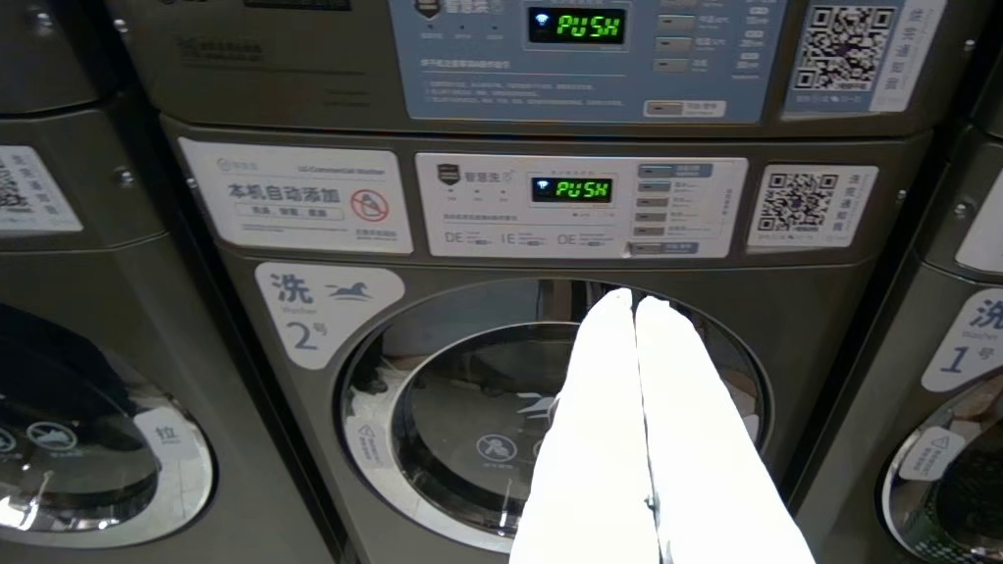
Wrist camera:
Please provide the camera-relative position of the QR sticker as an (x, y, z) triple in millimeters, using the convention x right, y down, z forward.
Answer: [200, -244, 478]
